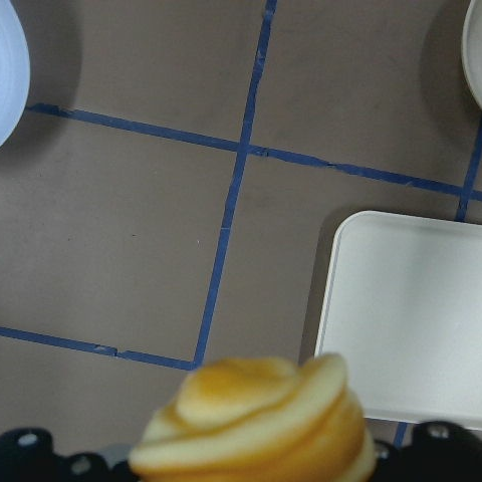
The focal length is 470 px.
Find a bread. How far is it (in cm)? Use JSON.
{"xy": [262, 419], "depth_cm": 12.3}
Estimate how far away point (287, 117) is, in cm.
47.1
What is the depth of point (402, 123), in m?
0.472
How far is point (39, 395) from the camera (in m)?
0.508
